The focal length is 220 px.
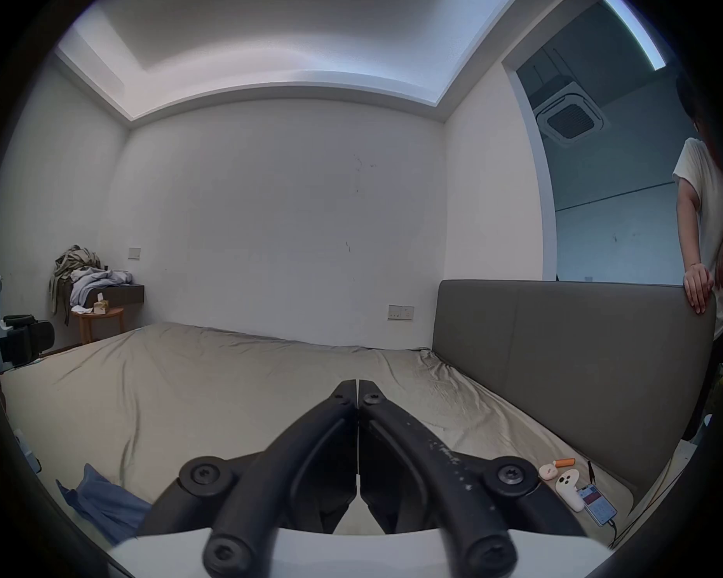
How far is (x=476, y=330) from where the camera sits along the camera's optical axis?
0.97m

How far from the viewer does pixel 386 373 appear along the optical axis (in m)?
1.04

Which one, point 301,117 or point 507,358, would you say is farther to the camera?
point 301,117

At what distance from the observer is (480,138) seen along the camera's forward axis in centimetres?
102.5

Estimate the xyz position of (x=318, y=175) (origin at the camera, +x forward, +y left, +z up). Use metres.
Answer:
(1.359, 0.295, 0.775)

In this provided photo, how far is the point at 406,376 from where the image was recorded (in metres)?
1.01

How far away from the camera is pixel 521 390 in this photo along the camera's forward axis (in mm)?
618

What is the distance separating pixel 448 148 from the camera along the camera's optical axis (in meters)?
1.43

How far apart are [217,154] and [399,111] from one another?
4.912 ft

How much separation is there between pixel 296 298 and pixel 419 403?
37.95 inches

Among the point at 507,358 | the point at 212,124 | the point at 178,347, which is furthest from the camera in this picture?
the point at 212,124

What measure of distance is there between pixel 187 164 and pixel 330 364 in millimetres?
1842

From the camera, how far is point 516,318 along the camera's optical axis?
0.71 metres

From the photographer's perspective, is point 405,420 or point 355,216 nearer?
point 405,420

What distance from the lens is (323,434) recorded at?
0.07 metres

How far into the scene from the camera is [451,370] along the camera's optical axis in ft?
3.61

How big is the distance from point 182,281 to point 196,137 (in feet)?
3.96

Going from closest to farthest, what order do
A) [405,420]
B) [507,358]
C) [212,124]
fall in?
[405,420] < [507,358] < [212,124]

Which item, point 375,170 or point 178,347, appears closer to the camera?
point 178,347

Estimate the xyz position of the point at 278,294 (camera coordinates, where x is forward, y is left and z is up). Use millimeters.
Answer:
(1356, 533, -34)

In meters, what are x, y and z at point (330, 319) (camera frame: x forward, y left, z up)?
(1.406, 0.198, -0.197)

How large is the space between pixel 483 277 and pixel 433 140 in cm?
121.5

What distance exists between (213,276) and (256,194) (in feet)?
2.07
